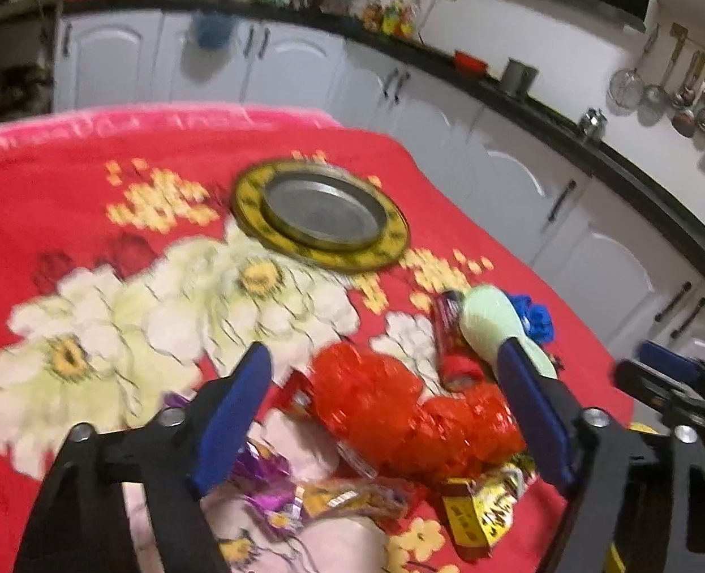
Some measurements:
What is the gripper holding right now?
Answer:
The gripper doesn't appear to be holding anything; its fingers are open.
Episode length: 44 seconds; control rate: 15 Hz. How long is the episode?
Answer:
44 seconds
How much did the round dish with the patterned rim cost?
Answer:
Can't tell from the photo.
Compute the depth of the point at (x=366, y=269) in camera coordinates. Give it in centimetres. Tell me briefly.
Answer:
Its depth is about 31.8 cm.
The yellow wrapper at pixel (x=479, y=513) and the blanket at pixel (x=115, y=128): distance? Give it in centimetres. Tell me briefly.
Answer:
The distance is about 58.2 cm.
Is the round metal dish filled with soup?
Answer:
No, it looks empty.
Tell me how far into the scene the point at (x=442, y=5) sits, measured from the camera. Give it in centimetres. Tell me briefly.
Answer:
Looks like 141.2 cm.
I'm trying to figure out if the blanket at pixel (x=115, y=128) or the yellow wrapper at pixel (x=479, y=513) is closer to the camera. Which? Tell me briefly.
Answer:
The yellow wrapper is closer to the camera.
